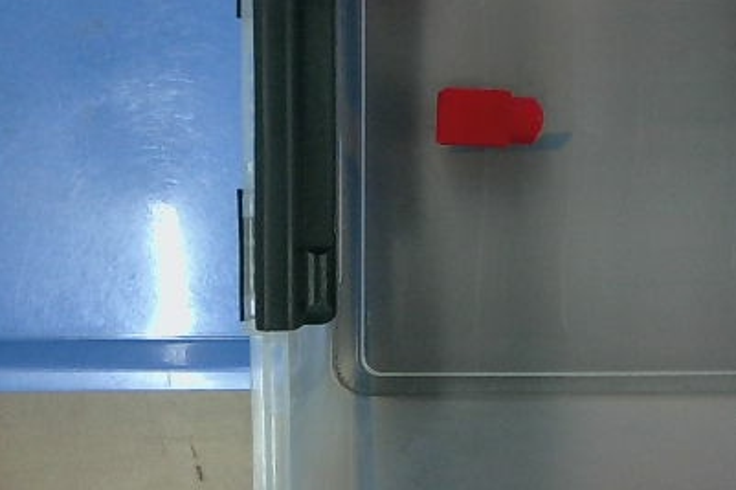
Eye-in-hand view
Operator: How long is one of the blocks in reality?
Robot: Roughly 0.062 m.
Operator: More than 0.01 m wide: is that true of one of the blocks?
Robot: yes
